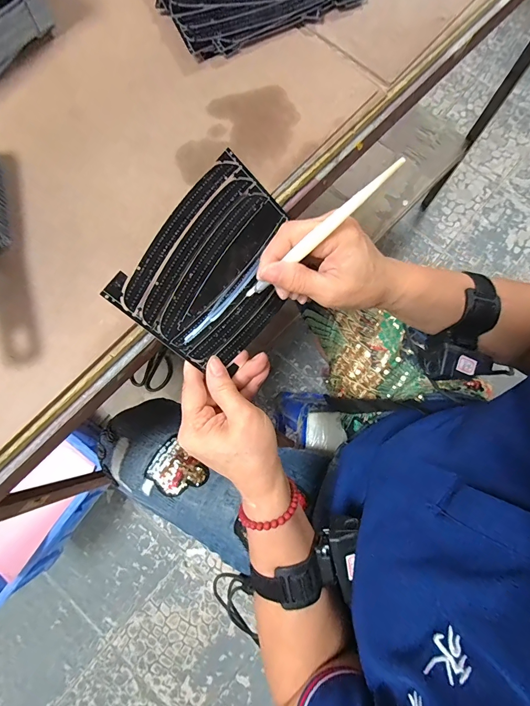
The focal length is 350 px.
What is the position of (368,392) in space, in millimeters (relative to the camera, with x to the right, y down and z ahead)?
(147, 57, 500)

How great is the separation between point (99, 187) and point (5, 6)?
0.18 metres

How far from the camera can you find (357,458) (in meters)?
0.38

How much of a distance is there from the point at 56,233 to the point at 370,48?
0.34 meters

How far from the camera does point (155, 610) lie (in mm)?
940

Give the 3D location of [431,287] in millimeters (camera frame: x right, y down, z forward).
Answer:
(142, -56, 302)

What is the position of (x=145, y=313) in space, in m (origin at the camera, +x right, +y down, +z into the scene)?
(-0.091, -0.030, 0.267)

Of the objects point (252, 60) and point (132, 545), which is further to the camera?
point (132, 545)

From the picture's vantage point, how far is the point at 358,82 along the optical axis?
0.34m

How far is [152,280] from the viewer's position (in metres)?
0.27

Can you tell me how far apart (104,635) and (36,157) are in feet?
3.79

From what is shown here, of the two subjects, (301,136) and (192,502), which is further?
(192,502)

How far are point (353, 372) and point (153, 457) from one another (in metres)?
0.30

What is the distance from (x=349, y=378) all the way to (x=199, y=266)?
315mm

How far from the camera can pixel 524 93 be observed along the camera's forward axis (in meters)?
1.16

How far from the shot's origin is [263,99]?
1.084ft

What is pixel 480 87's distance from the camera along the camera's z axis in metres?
1.18

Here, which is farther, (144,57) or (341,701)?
(144,57)

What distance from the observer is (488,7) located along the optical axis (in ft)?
1.19

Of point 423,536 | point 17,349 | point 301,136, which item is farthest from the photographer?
point 301,136

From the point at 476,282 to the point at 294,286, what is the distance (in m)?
0.18

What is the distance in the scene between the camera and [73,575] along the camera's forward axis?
0.97 metres

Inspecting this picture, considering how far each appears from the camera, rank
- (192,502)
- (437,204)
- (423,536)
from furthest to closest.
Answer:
(437,204) > (192,502) > (423,536)
